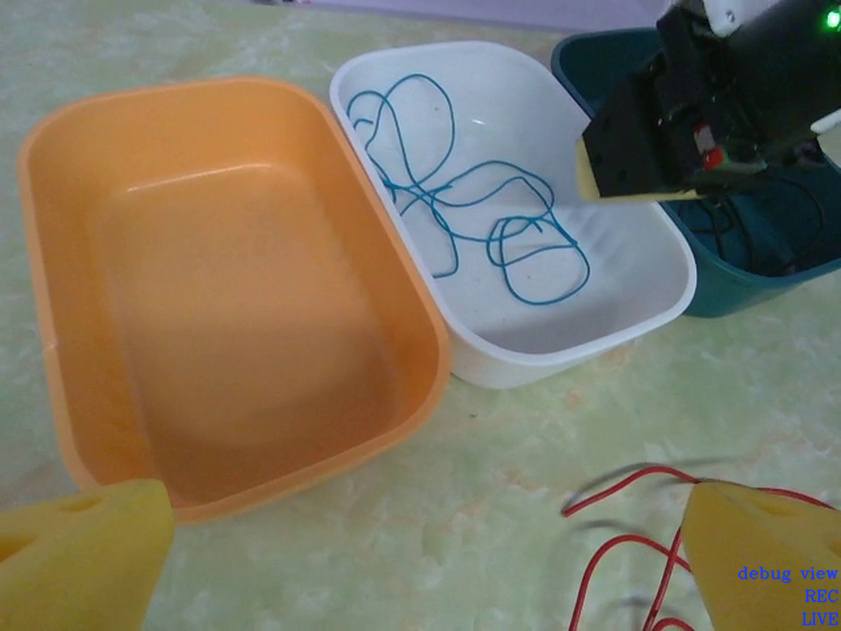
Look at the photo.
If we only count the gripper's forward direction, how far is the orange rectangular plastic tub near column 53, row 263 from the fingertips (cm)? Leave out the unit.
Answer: 14.7
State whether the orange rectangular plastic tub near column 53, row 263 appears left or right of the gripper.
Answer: left
